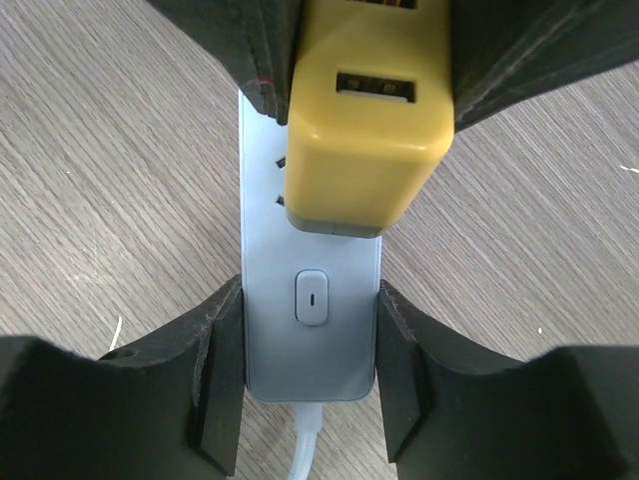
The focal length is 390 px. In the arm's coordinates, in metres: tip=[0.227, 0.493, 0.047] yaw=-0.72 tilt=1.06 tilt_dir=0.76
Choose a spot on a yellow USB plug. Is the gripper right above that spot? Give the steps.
Yellow USB plug: at (363, 130)
Spot straight below the gripper: (313, 286)
Gap right in the picture ≈ -0.006 m, after correcting for the viewing angle (in raw pixels, the point is right of the landing spot)
Gap up in the picture ≈ 0.017 m
Picture right, in the arm's axes = (cos(yaw), sin(yaw)) = (cos(-0.72), sin(-0.72)) = (0.752, -0.659)
Picture up, in the arm's axes = (-sin(yaw), cos(yaw)) = (0.659, 0.752)
Move = gap right × picture right + gap up × picture up = -0.006 × (0.752, -0.659) + 0.017 × (0.659, 0.752) = (0.007, 0.017) m
Goal = tip + move = (0.227, 0.493) + (0.007, 0.017) = (0.234, 0.510) m
Length of the move = √(0.007² + 0.017²) = 0.018 m
Lined up (within 0.02 m)? 0.018 < 0.02, so yes
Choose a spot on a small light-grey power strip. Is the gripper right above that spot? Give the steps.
Small light-grey power strip: at (312, 355)
Spot straight below the gripper: (313, 286)
Gap right in the picture ≈ -0.003 m
Gap up in the picture ≈ -0.022 m
Picture right, in the arm's axes = (cos(yaw), sin(yaw)) = (cos(-0.72), sin(-0.72)) = (0.752, -0.659)
Picture up, in the arm's axes = (-sin(yaw), cos(yaw)) = (0.659, 0.752)
Move = gap right × picture right + gap up × picture up = -0.003 × (0.752, -0.659) + (-0.022) × (0.659, 0.752) = (-0.017, -0.015) m
Goal = tip + move = (0.227, 0.493) + (-0.017, -0.015) = (0.210, 0.478) m
Length of the move = √((-0.017)² + (-0.015)²) = 0.023 m
Lined up (within 0.02 m)? 0.023 ≥ 0.02, so no
